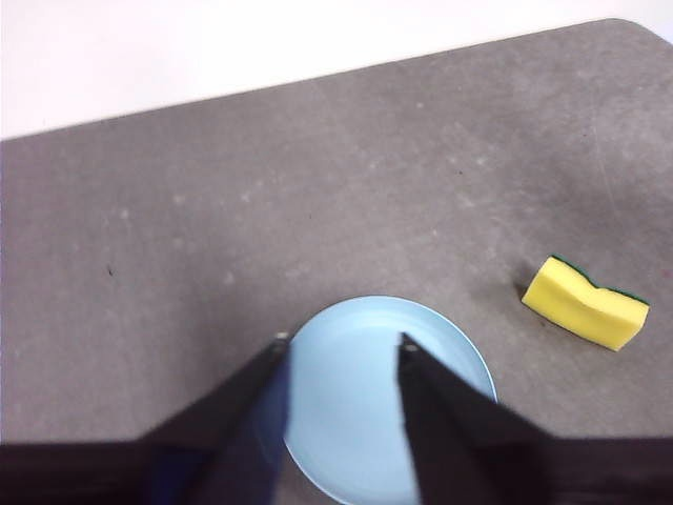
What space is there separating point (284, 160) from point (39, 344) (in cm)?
36.8

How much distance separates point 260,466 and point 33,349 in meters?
0.47

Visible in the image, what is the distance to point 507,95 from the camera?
80.6 centimetres

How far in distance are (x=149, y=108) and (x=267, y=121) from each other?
0.573 feet

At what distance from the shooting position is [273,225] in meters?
0.59

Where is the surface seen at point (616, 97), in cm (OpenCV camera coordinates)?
(46.5, -26.7, 82.0)

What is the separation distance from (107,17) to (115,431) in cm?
49.5

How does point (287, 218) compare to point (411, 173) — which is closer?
point (287, 218)

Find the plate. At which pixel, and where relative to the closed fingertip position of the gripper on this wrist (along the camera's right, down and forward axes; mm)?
[364,396], offset (19, 110, 324)

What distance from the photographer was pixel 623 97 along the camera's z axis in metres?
0.82

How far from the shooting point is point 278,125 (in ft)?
2.36

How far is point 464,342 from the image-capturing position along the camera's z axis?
18.86 inches

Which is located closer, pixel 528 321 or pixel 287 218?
pixel 528 321

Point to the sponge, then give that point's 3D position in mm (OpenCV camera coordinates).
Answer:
[586, 306], at (241, 53, 480)

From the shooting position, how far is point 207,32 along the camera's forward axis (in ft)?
2.20

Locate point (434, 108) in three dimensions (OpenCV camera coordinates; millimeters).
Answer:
(145, -233, 770)

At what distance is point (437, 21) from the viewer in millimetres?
831

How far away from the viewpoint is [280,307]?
51.9 cm

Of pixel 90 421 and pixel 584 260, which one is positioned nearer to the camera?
pixel 90 421
